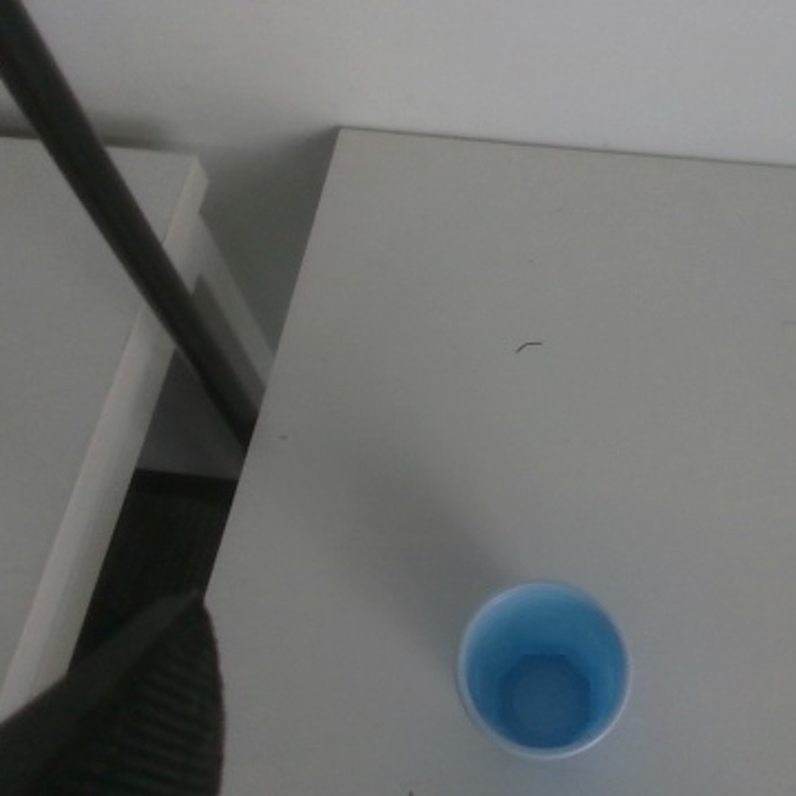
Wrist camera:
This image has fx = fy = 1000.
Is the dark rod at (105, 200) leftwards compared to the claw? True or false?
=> True.
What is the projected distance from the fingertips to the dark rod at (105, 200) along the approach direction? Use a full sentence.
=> Ignoring sideways offset, the dark rod at (105, 200) is ahead of the fingertips along the gripper's pointing direction by 327 millimeters.
